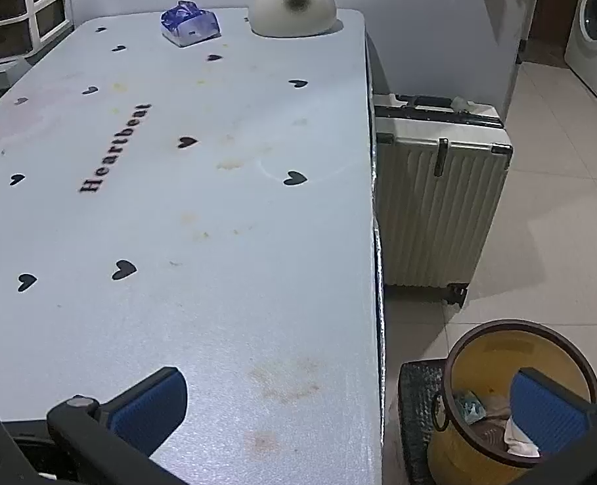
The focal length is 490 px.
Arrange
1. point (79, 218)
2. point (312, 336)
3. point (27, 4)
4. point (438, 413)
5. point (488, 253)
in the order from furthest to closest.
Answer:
point (488, 253) → point (27, 4) → point (438, 413) → point (79, 218) → point (312, 336)

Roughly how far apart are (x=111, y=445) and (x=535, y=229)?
69.22 inches

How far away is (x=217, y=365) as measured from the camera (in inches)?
15.80

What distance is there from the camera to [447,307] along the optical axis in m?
1.373

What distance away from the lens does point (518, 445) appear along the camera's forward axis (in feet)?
2.259

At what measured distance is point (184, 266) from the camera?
0.485 metres

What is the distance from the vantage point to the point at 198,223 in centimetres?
53.0

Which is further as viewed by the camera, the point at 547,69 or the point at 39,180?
the point at 547,69

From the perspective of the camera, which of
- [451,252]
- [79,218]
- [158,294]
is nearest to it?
[158,294]

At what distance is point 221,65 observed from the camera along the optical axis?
32.84 inches

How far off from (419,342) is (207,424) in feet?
3.354

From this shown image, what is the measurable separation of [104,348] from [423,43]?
3.332ft

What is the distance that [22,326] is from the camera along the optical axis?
1.409ft

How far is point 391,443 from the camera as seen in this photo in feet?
3.523

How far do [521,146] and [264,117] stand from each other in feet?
5.518

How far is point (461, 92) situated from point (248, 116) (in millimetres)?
714

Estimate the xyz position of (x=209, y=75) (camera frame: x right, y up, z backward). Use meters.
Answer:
(-0.157, 0.285, -0.801)

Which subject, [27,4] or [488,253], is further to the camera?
[488,253]

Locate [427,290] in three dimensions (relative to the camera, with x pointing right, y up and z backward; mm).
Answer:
(384, -142, -1420)

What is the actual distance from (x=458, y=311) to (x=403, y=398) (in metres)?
0.515

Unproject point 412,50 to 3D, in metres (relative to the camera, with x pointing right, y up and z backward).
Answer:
(0.269, 0.473, -1.114)

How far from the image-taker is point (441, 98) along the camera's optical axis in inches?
45.80

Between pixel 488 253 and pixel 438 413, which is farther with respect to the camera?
pixel 488 253
